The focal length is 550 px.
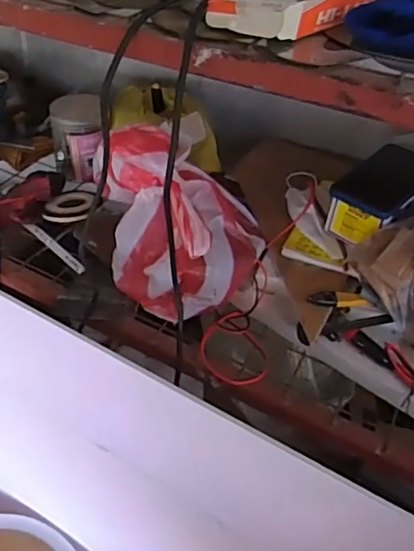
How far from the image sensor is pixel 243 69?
411mm

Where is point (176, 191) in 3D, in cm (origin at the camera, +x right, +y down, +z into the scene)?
(-3.9, -10.7, 69.1)

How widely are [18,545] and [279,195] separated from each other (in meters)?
0.61

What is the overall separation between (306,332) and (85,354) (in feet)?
0.82

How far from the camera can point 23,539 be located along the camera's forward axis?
2.567ft

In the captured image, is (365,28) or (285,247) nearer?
(365,28)

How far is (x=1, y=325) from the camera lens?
62.6 centimetres

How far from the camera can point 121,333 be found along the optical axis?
2.326 ft

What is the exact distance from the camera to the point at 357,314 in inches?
27.15

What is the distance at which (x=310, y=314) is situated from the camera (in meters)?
0.66

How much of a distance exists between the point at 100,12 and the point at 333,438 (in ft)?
1.61

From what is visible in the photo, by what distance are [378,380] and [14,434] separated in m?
0.47

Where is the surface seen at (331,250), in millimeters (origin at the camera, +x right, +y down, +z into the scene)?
(160, -35, 733)

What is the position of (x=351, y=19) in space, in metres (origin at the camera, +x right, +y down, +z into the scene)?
(0.110, -0.196, 0.412)

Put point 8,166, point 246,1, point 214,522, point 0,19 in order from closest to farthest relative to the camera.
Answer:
point 246,1 → point 0,19 → point 214,522 → point 8,166

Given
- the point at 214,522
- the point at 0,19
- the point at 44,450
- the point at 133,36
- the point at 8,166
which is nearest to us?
the point at 133,36

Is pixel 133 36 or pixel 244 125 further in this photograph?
pixel 244 125

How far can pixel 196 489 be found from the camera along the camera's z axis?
59.7 cm

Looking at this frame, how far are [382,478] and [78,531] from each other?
1.357ft

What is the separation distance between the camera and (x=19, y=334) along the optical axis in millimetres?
620

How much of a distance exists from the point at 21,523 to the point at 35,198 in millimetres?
458

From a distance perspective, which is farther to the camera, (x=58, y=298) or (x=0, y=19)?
(x=58, y=298)

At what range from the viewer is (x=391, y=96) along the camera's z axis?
377 mm
